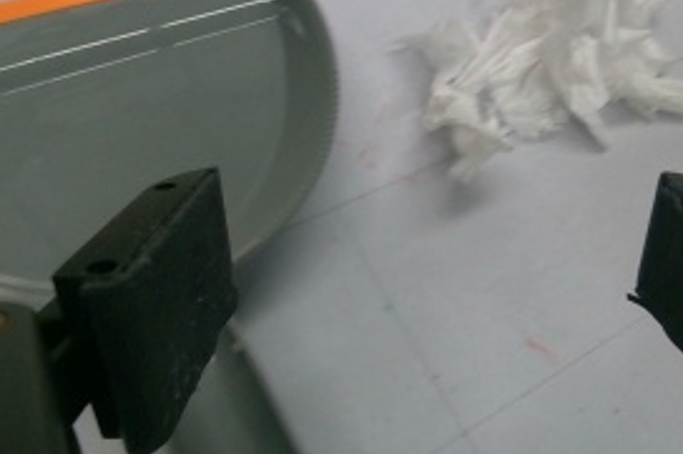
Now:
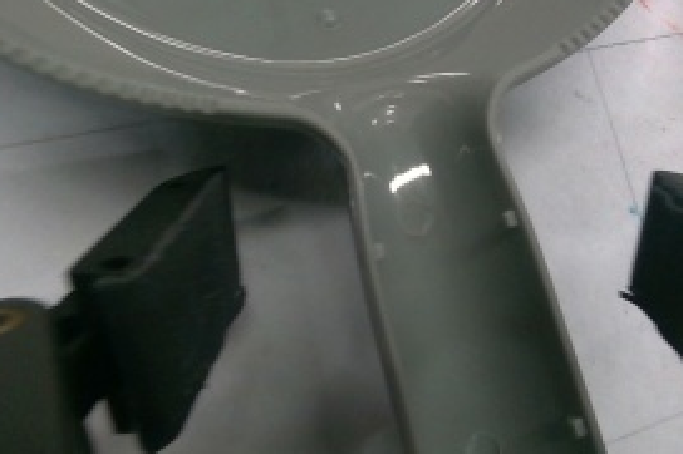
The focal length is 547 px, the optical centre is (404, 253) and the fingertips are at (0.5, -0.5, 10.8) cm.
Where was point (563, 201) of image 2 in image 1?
[335, 315]
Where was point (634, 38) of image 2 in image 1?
[368, 191]
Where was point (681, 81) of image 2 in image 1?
[409, 209]
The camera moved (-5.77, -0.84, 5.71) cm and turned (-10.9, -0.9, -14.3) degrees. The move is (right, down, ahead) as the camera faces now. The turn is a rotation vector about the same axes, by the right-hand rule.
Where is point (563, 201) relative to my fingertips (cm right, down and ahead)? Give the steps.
Match in image 1: (335, 315)
Lens distortion: small
With the camera's turn undone = (335, 315) rotated by (10.9, 0.9, 14.3) degrees = (343, 194)
Shift in x = 343 - 563 = -220 px
Pixels from centre = 343 - 404 = -61 px
Depth = (focal length * move right - pixels from centre * move ahead) / shift = (547 * (-5.77) - (-61) * 5.71) / (-220) = (-3156.19 - (-348.31)) / (-220) = -2807.88 / (-220) = 12.8 cm
Right of the camera = (x - centre x) * depth / focal length = (563 - 404) * 12.8 / 547 = 3.7 cm
Down from the camera = (y - centre y) * depth / focal length = (201 - 253) * 12.8 / 547 = -1.2 cm
From the fingertips = (right, down, depth) - fingertips = (3.7, -1.2, 12.8) - (0.5, -0.5, 10.8) = (3.2, -0.7, 2.0) cm
Between the fingers? no
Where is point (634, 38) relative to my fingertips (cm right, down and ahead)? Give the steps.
Match in image 1: (368, 191)
Lens distortion: small
With the camera's turn undone = (368, 191) rotated by (10.9, 0.9, 14.3) degrees = (406, 77)
Shift in x = 406 - 634 = -228 px
Pixels from centre = 406 - 404 = 2 px
Depth = (focal length * move right - pixels from centre * move ahead) / shift = (547 * (-5.77) - 2 * 5.71) / (-228) = (-3156.19 - 11.42) / (-228) = -3167.61 / (-228) = 13.9 cm
Right of the camera = (x - centre x) * depth / focal length = (634 - 404) * 13.9 / 547 = 5.8 cm
Down from the camera = (y - centre y) * depth / focal length = (38 - 253) * 13.9 / 547 = -5.5 cm
From the fingertips = (right, down, depth) - fingertips = (5.8, -5.5, 13.9) - (0.5, -0.5, 10.8) = (5.3, -5.0, 3.1) cm
Between the fingers? no
